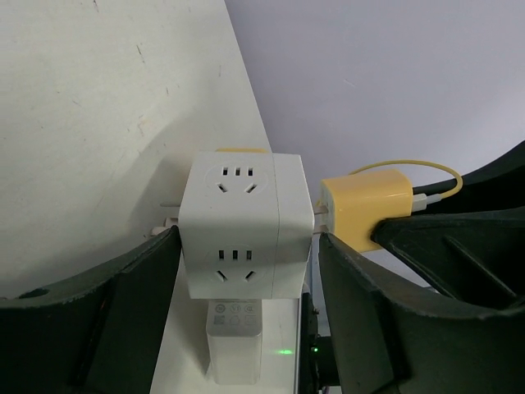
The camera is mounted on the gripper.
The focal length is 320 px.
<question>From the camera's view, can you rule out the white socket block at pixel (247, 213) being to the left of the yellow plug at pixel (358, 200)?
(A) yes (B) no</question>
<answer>(B)</answer>
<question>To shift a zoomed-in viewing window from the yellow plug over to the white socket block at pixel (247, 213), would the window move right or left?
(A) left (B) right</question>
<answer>(A)</answer>
